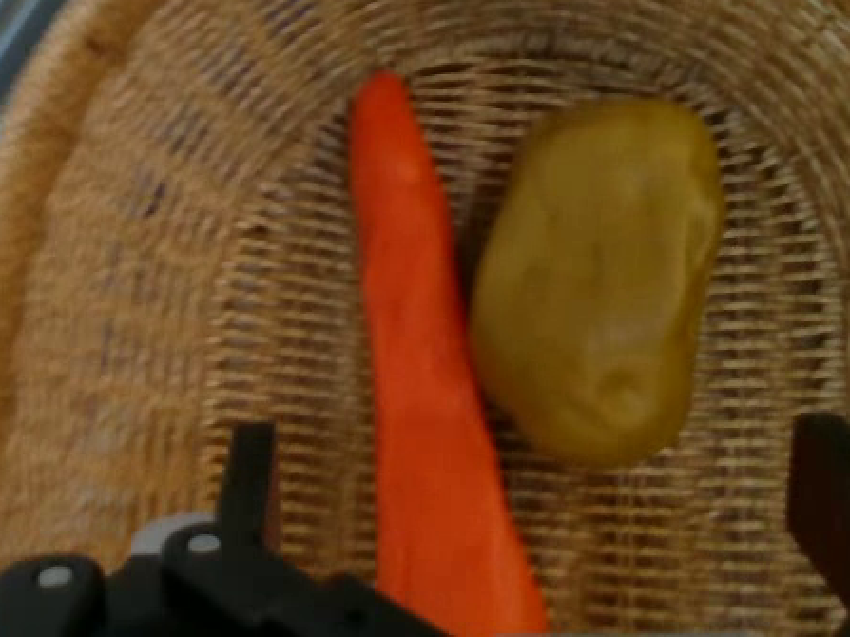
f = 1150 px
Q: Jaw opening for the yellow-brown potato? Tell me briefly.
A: About 52 mm across.
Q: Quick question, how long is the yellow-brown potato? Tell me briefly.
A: 90 mm.
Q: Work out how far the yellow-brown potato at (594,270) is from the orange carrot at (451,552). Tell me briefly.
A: roughly 75 mm
